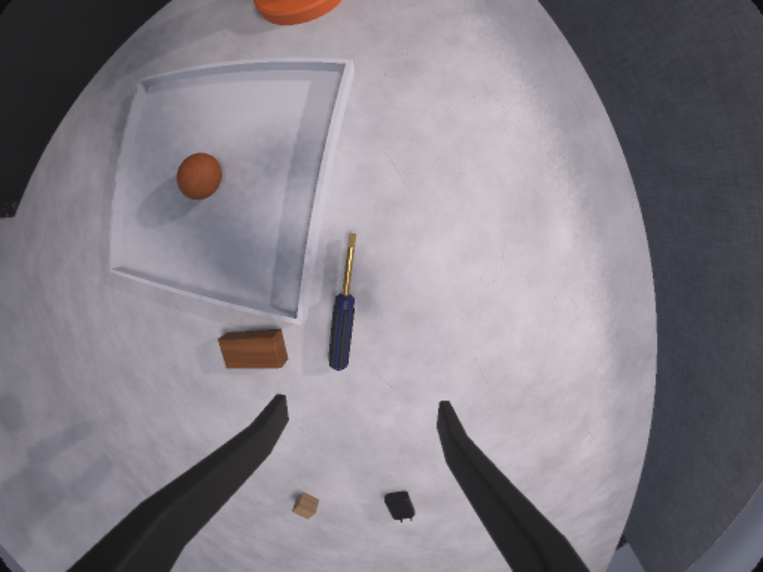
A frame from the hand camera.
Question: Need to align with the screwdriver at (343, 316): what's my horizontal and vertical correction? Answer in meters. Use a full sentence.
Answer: The lateral and vertical move bringing the gripper in line with the screwdriver at (343, 316) is 0.022 m to the left and 0.021 m up.

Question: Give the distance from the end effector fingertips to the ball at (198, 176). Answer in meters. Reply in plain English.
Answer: Straight-line range from the fingertips to the ball at (198, 176): 0.200 m.

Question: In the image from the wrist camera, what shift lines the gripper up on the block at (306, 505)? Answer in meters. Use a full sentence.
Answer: In the plane normal to the approach direction, the tool must move to align with the block at (306, 505) by 0.084 m to the left and 0.225 m down.

